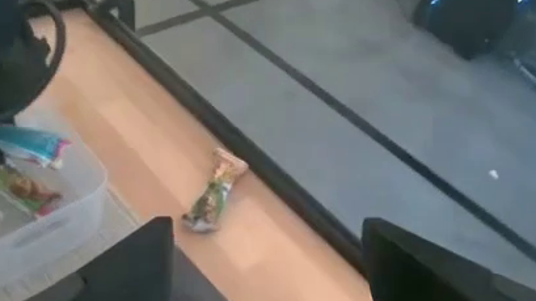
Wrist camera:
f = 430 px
In the pointing direction, the distance still to close between the jaws and the red-and-green bar near (13, 185) is 30.5 centimetres.
Relative to the gripper, the red-and-green bar near (13, 185) is on the left.
